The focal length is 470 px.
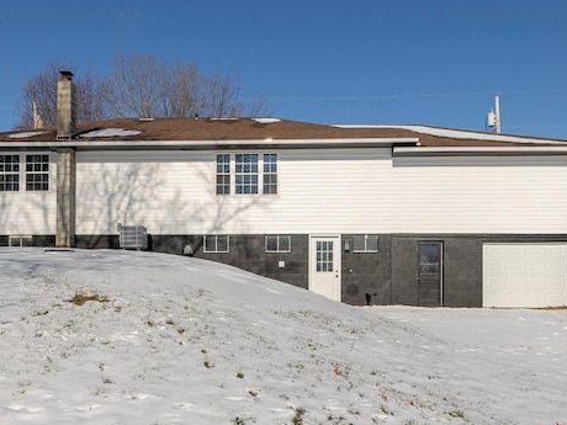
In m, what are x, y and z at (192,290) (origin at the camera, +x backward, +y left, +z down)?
(-9.55, 1.86, 1.59)

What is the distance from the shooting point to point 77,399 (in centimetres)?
468

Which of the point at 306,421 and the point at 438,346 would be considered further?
the point at 438,346

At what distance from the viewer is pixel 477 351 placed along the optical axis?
10.1m

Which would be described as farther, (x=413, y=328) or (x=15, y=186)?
(x=15, y=186)

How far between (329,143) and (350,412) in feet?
39.9

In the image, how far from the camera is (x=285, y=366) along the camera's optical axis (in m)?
6.45

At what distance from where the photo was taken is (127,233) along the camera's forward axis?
16468mm

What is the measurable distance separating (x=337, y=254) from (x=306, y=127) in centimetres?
526

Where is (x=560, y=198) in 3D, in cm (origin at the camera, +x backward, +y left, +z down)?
(-1701, -973, -48)

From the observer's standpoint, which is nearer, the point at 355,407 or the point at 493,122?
the point at 355,407

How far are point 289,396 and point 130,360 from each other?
2014mm

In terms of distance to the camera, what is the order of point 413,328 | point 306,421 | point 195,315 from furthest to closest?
1. point 413,328
2. point 195,315
3. point 306,421

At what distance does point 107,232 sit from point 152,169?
9.08 ft

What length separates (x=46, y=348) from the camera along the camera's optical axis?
19.0 ft

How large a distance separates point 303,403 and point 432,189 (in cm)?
1303

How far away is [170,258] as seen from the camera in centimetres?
1380

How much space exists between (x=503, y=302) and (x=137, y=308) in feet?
46.0

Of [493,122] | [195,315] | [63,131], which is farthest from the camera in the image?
[493,122]

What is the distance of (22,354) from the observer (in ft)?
18.2

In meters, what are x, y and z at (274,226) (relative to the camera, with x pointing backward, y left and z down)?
(-16.80, 0.34, 0.48)

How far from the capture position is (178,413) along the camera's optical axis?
4683 millimetres

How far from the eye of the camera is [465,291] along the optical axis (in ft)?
55.8
